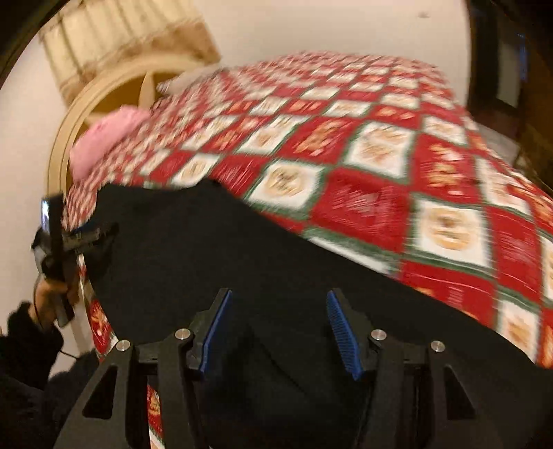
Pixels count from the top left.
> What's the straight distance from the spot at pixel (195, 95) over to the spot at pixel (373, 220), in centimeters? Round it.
~98 centimeters
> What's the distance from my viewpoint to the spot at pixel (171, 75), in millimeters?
Its depth is about 1265 millimeters.
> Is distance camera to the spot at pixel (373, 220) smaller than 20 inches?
Yes
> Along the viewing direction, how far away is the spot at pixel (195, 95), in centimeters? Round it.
The camera is 76 centimeters from the spot at pixel (195, 95).
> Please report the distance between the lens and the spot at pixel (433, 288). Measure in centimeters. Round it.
I'd say 13 centimeters.
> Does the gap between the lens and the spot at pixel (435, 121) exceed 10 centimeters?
Yes
